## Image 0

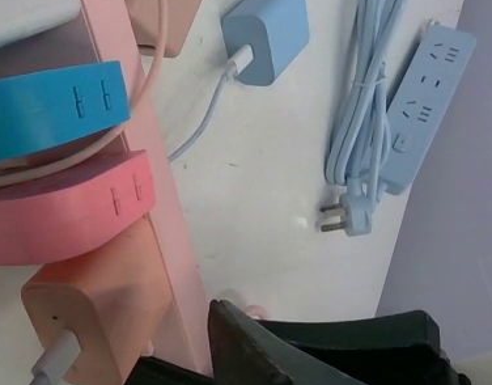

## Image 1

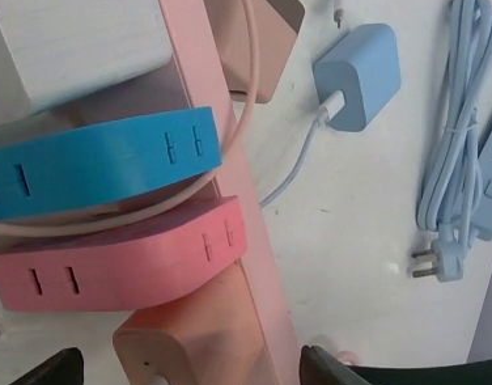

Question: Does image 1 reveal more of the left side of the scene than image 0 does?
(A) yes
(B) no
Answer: A

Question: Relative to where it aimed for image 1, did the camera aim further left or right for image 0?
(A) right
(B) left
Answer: A

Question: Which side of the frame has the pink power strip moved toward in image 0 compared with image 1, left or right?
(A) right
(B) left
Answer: B

